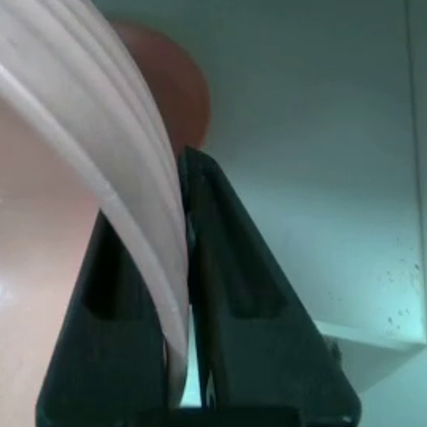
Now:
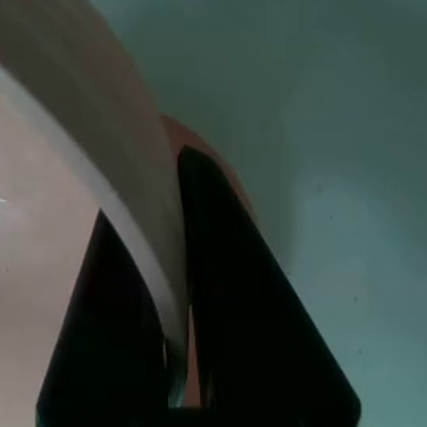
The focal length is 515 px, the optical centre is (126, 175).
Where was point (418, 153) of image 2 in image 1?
[304, 52]
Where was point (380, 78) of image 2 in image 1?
[286, 12]
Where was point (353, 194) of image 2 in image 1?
[265, 74]
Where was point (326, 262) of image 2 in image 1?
[247, 108]
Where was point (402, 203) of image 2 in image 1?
[292, 79]
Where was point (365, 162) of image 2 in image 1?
[273, 57]
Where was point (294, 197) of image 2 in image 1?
[231, 75]
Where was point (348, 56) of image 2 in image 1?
out of view
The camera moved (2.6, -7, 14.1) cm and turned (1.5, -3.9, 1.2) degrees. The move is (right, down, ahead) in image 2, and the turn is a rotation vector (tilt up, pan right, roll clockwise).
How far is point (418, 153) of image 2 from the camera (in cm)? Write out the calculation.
Match in image 1: (304, 52)
Lens distortion: small
Without the rotation = (304, 52) rotated by (-1.5, 3.9, -1.2) degrees = (340, 59)
Disparity in y = 59 − 153 = -94 px
Pixels from centre = 59 − 175 = -116 px
Depth = (focal length × move down − pixels from centre × move ahead) ÷ disparity = (515 × (-7) − (-116) × 14.1) ÷ (-94) = (-3605 − (-1635.6)) ÷ (-94) = -1969.4 ÷ (-94) = 21.0 cm
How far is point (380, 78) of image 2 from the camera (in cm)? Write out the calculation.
Match in image 1: (286, 12)
Lens distortion: small
Without the rotation = (286, 12) rotated by (-1.5, 3.9, -1.2) degrees = (320, 19)
Disparity in x = 320 − 380 = -60 px
Pixels from centre = 320 − 126 = 194 px
Depth = (focal length × move right − pixels from centre × move ahead) ÷ disparity = (515 × 2.6 − 194 × 14.1) ÷ (-60) = (1339 − 2735.4) ÷ (-60) = -1396.4 ÷ (-60) = 23.3 cm
